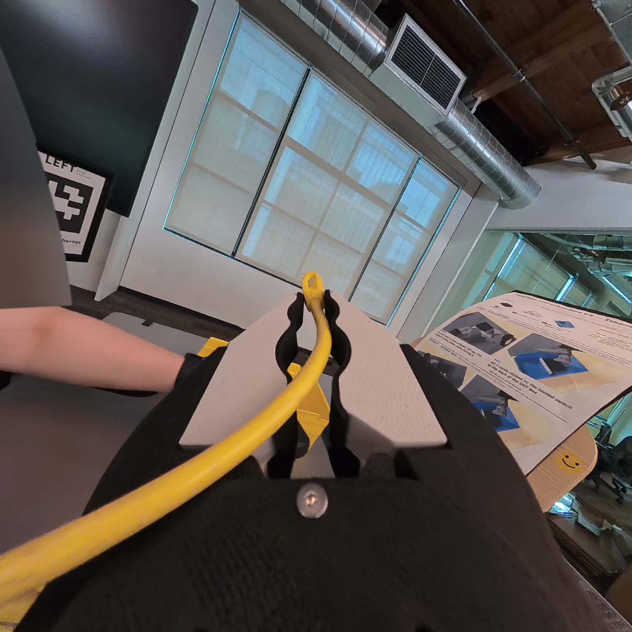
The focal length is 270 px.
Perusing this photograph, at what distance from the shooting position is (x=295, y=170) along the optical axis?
2881 millimetres

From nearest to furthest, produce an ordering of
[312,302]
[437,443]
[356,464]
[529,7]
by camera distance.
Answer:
[437,443]
[312,302]
[356,464]
[529,7]

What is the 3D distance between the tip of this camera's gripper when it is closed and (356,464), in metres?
0.530

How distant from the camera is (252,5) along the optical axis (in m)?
2.292

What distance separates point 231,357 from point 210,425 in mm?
26

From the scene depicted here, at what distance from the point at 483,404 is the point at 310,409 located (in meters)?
0.365

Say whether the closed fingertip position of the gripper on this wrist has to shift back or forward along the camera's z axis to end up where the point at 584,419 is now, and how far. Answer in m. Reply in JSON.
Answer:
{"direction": "forward", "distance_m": 0.168}

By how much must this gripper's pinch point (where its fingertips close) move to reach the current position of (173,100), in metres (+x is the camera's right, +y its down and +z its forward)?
(-1.214, -1.822, 2.106)

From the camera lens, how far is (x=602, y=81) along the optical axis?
1734 millimetres

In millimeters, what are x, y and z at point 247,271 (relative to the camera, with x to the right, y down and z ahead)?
(-776, -498, 2983)

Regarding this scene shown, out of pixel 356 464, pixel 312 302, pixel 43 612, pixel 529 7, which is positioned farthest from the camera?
pixel 529 7

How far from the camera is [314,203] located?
3041mm

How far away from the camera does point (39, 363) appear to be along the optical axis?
336 millimetres

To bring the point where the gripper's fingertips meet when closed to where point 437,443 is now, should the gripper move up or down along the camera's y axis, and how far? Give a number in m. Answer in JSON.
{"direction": "down", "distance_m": 0.043}

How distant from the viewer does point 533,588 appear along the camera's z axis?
0.040 metres

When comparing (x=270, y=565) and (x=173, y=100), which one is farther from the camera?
(x=173, y=100)

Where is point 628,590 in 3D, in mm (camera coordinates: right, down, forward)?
(1875, 1648, 1593)

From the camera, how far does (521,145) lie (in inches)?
121.54

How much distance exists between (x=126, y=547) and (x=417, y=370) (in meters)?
0.079

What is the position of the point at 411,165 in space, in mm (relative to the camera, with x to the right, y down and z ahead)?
(1167, -1835, 3224)

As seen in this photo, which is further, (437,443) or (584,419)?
(584,419)

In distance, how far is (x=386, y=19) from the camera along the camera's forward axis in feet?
7.697

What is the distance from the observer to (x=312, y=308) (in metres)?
0.135

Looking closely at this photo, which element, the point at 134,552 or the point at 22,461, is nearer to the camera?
the point at 134,552

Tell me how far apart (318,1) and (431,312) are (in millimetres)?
3049

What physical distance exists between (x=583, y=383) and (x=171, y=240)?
120.94 inches

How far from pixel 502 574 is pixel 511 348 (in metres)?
0.503
